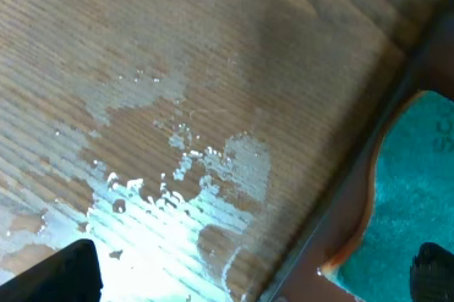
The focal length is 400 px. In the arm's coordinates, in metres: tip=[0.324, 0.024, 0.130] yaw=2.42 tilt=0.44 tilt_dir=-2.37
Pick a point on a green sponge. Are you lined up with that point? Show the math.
Green sponge: pixel (447, 158)
Going straight down, the gripper lands at: (246, 175)
Gap right in the picture: about 0.104 m
Gap up in the picture: about 0.014 m
Picture right, in the arm's axes = (cos(yaw), sin(yaw)) = (cos(2.42), sin(2.42)) = (-0.751, 0.661)
Picture up, in the arm's axes = (-sin(yaw), cos(yaw)) = (-0.661, -0.751)
Move = gap right * picture right + gap up * picture up = 0.104 * (-0.751, 0.661) + 0.014 * (-0.661, -0.751) = (-0.087, 0.058) m
Goal = tip + move = (0.324, 0.024) + (-0.087, 0.058) = (0.237, 0.082) m
Length of the move = sqrt((-0.087)^2 + 0.058^2) = 0.105 m
Lined up (within 0.02 m)? 0.105 >= 0.02, so no
